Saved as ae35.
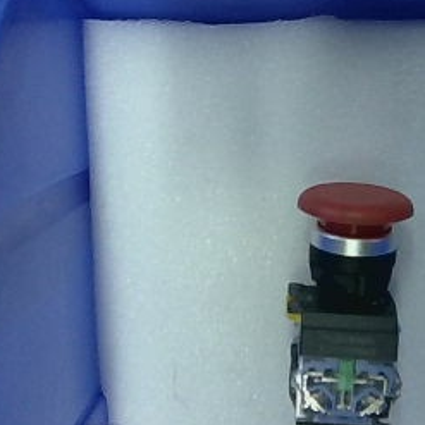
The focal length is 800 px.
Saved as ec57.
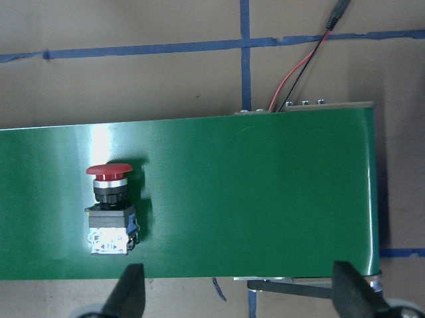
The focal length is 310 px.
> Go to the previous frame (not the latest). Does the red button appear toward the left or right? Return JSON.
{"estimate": "right"}
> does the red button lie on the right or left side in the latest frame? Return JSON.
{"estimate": "left"}
